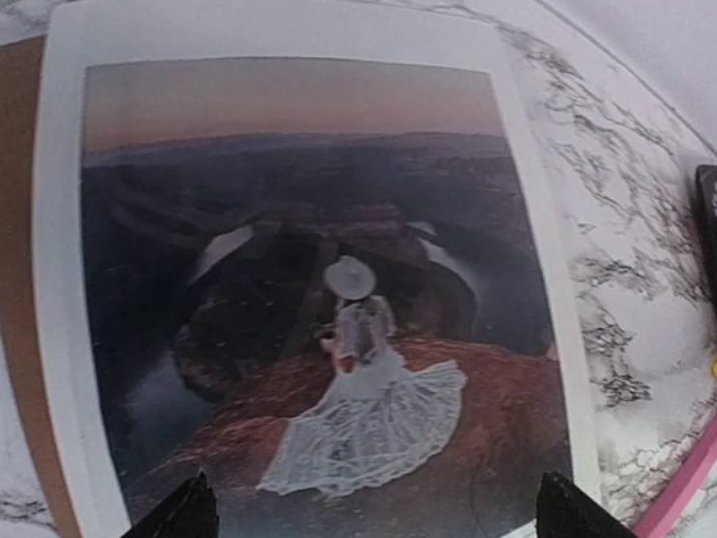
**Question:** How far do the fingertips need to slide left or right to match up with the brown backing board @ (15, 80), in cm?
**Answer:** Left 19.5 cm.

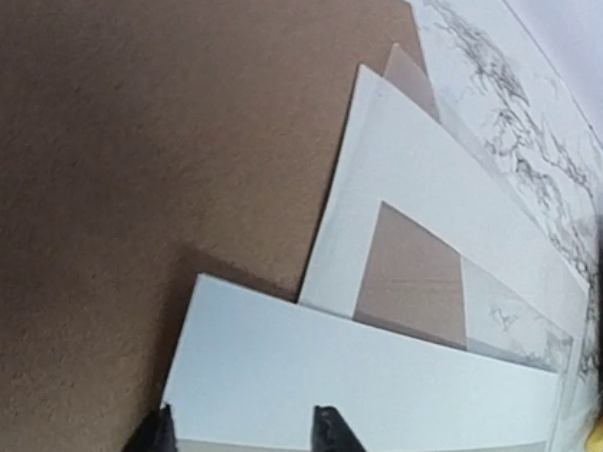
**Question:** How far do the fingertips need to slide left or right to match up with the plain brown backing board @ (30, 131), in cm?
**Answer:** Left 5.7 cm.

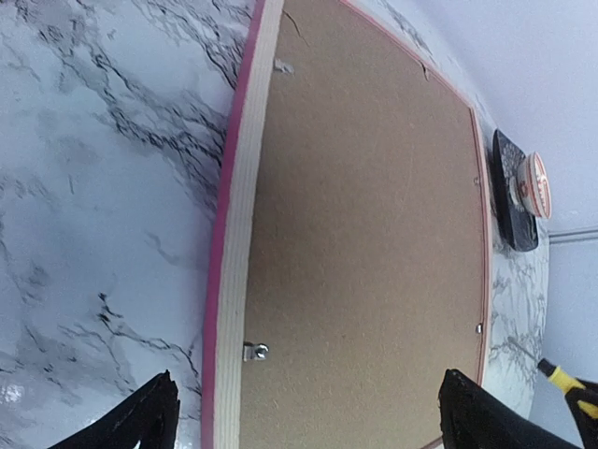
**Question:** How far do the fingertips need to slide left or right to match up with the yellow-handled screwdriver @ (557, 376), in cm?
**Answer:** Right 25.7 cm.

